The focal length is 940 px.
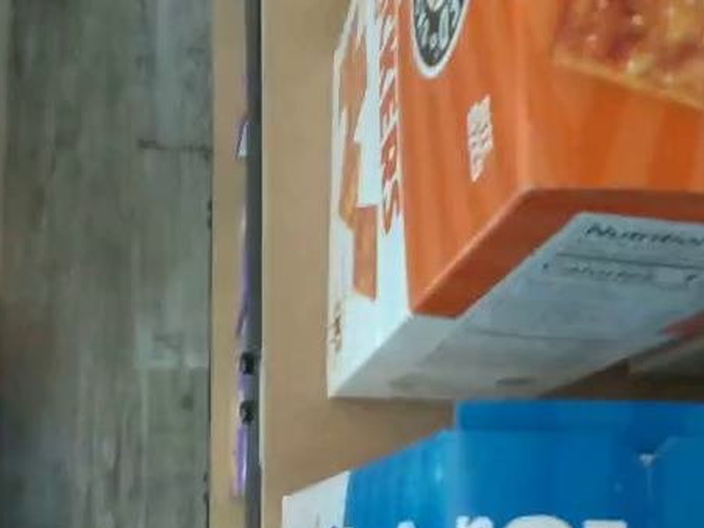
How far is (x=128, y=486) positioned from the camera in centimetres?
100.5

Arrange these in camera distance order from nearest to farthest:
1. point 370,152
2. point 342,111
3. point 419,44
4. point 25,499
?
point 419,44, point 370,152, point 342,111, point 25,499

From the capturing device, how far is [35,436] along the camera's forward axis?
1.005 m

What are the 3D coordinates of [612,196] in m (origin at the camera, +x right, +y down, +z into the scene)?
(0.040, -0.010, 0.144)

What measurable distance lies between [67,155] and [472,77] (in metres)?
0.997

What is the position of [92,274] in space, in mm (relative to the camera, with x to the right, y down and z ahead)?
(-288, 12, 1067)

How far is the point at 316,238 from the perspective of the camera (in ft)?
1.169

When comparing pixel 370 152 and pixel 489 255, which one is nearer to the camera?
pixel 489 255

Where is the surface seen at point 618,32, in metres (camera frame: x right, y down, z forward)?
(0.042, -0.037, 0.150)

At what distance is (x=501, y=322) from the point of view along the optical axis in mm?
218

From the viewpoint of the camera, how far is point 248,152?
41.1 cm

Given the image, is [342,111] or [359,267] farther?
[342,111]

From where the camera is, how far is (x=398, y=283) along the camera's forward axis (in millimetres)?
228

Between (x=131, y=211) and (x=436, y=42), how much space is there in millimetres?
937

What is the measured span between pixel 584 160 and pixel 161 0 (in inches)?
43.84

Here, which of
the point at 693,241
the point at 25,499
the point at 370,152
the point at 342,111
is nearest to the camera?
the point at 693,241

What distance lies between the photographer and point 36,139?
1102 millimetres

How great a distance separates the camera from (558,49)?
0.489ft

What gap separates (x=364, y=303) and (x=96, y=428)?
0.812 m

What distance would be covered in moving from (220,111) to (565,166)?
980 millimetres

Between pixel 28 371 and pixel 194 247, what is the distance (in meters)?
0.223

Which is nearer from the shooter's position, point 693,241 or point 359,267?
point 693,241

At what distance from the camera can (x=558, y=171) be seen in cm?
14.3
